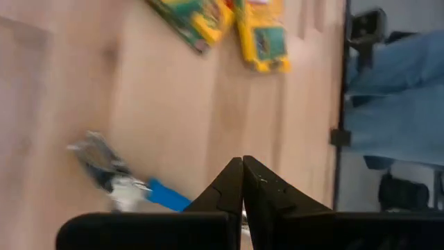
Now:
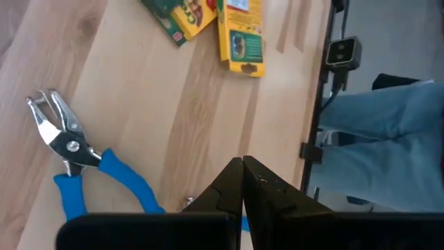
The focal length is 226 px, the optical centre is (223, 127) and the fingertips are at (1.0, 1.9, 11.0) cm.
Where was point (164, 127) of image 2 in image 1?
[200, 141]
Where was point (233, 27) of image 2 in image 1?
[254, 23]
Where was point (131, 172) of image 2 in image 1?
[179, 196]
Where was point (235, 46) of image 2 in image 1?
[259, 44]
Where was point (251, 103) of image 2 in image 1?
[279, 100]
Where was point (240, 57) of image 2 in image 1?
[265, 55]
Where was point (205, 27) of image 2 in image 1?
[226, 29]
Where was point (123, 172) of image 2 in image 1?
[171, 198]
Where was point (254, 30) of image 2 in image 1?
[275, 22]
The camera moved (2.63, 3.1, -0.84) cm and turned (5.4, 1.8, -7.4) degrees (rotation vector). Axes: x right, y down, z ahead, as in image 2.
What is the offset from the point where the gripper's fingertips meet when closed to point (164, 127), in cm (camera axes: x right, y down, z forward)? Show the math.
Match in image 1: (200, 141)
Lens distortion: small
With the camera's turn undone = (200, 141) rotated by (-5.4, -1.8, 7.4) degrees = (190, 159)
Disparity in y = 159 - 127 = 32 px
Pixels from centre = 159 - 127 = 32 px
Depth = (focal length · move down - pixels from centre · move ahead) / disparity = (226 · 3.1 - 32 · (-0.84)) / 32 = (700.6 - (-26.88)) / 32 = 727.48 / 32 = 22.7 cm
Right of the camera = (x - centre x) · depth / focal length = (164 - 223) · 22.7 / 226 = -5.9 cm
Down from the camera = (y - centre y) · depth / focal length = (127 - 127) · 22.7 / 226 = 0.0 cm
From the fingertips = (right, down, depth) - fingertips = (-5.9, 0.0, 22.7) - (1.0, 1.9, 11.0) = (-6.9, -1.9, 11.7) cm
Is that point where the fingertips would close? no
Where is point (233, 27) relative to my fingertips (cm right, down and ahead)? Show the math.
Match in image 1: (254, 23)
Lens distortion: small
With the camera's turn undone = (254, 23) rotated by (-5.4, -1.8, 7.4) degrees = (257, 52)
Disparity in y = 52 - 27 = 25 px
Pixels from centre = 52 - 127 = -75 px
Depth = (focal length · move down - pixels from centre · move ahead) / disparity = (226 · 3.1 - (-75) · (-0.84)) / 25 = (700.6 - 63) / 25 = 637.6 / 25 = 25.5 cm
Right of the camera = (x - centre x) · depth / focal length = (233 - 223) · 25.5 / 226 = 1.1 cm
Down from the camera = (y - centre y) · depth / focal length = (27 - 127) · 25.5 / 226 = -11.3 cm
From the fingertips = (right, down, depth) - fingertips = (1.1, -11.3, 25.5) - (1.0, 1.9, 11.0) = (0.1, -13.2, 14.5) cm
Is that point where the fingertips would close? no
